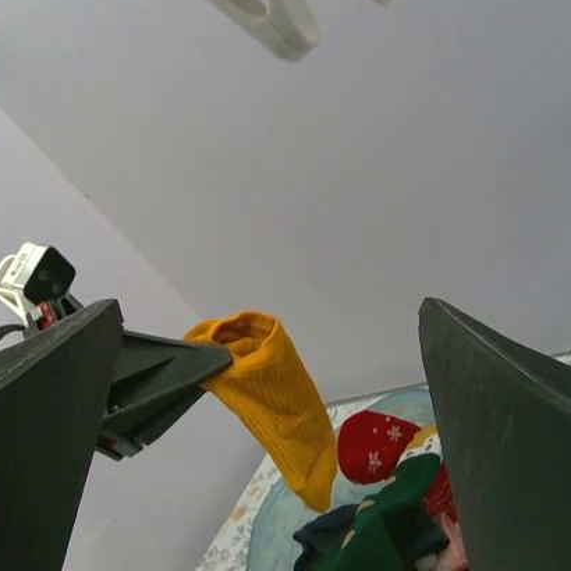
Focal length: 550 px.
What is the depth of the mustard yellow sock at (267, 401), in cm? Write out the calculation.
True size ≈ 12.9 cm
Edges: (223, 319), (325, 510)
Size in the image = √((325 − 223)² + (510 − 319)²) = 217 px
Distance = focal length × true size / size in the image = 550 × 12.9 / 217 = 32.7 cm
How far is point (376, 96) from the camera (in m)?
0.549
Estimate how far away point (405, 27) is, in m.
0.494
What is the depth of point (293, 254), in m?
0.750
